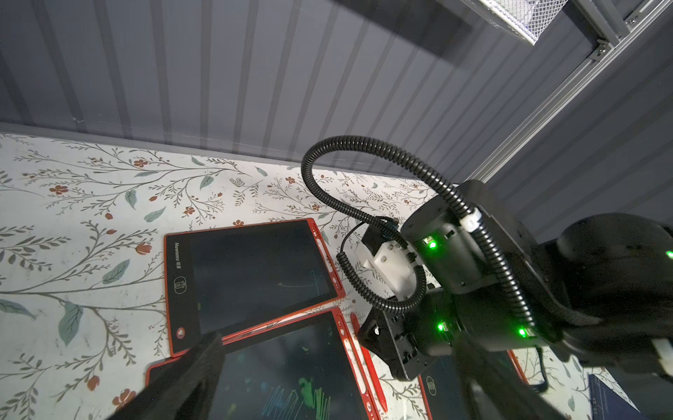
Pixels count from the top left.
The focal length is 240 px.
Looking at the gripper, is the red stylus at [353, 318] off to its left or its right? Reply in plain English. To line up with the red stylus at [353, 318], the gripper must shift right.
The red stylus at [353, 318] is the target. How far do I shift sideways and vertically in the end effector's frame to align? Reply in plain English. In the gripper frame, pointing the fingers straight at the red stylus at [353, 318] calls for a shift of 1.0 in right and 7.9 in down.
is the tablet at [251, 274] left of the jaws yes
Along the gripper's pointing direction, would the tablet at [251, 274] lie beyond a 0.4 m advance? no
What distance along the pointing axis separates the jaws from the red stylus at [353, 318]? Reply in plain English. The gripper's remaining advance to be level with the red stylus at [353, 318] is 6.9 in.
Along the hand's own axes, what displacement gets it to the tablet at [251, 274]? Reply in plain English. In the tool frame, the offset from the fingertips to the tablet at [251, 274] is 4.6 in left, 5.3 in down and 7.4 in forward.
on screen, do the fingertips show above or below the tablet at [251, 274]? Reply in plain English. In the picture, the fingertips are below the tablet at [251, 274].
